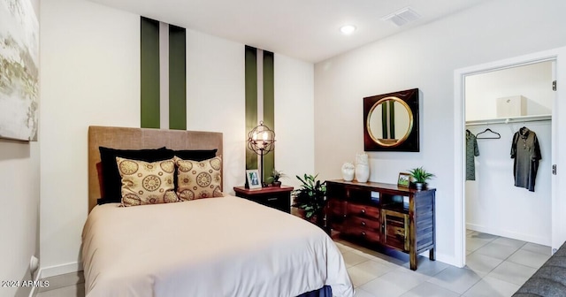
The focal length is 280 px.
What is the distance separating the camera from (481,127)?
13.3ft

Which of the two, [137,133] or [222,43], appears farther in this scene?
[222,43]

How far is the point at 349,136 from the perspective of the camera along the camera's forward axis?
4.04m

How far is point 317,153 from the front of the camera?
15.0ft

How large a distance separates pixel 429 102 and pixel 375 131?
0.73m

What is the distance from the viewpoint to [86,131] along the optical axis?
2.76 metres

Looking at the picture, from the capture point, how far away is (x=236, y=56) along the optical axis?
3816 mm

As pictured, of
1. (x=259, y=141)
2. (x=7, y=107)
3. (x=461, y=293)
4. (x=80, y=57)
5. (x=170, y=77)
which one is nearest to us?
(x=7, y=107)

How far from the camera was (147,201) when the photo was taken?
2.46m

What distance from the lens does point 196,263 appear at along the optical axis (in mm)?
1353

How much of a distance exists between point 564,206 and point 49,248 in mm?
4485

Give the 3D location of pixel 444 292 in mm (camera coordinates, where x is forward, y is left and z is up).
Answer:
(2338, -1345, -1198)

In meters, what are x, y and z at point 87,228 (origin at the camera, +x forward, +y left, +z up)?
(2.12, 1.48, -0.61)

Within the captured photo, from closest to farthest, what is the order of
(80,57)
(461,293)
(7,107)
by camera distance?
(7,107) < (461,293) < (80,57)

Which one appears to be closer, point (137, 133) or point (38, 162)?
point (38, 162)

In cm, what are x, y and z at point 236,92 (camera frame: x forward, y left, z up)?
(382, 63, 76)

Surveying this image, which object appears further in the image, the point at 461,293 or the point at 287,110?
the point at 287,110

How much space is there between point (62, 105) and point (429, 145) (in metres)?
3.77

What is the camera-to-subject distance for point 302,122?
178 inches

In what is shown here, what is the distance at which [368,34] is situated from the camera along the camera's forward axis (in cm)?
347

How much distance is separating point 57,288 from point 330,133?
3596 millimetres

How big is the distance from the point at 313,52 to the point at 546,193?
3490 millimetres

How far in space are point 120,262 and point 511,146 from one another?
4532 millimetres
